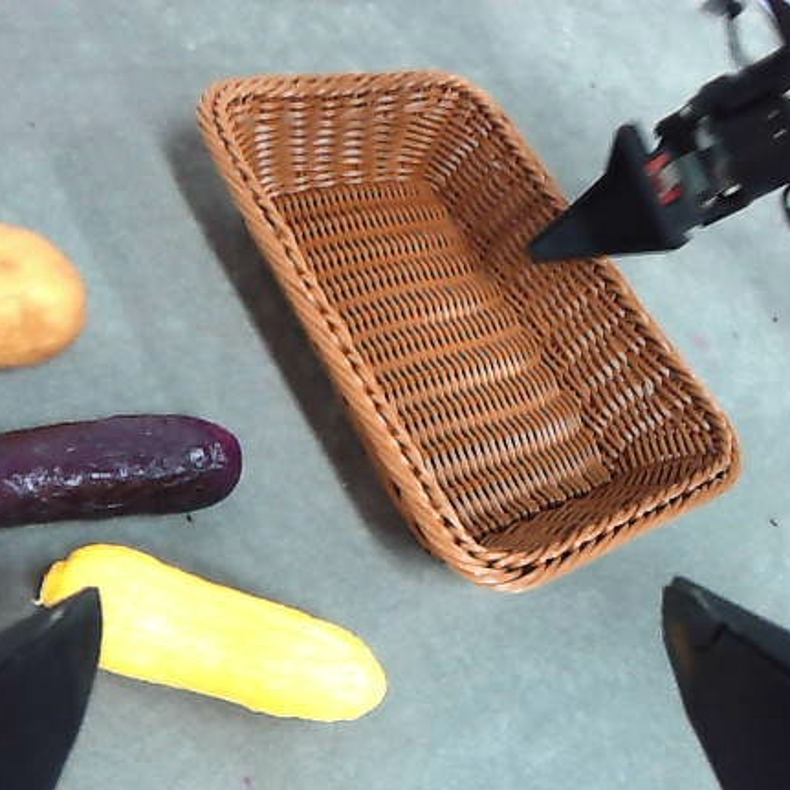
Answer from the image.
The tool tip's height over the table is 219 mm.
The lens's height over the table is 337 mm.
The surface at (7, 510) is 26 mm above the table.
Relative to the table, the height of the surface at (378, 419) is 63 mm.
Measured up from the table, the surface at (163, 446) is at 38 mm.
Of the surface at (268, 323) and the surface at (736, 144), the surface at (736, 144) is higher.
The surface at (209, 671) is 34 mm above the table.
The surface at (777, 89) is 191 mm above the table.
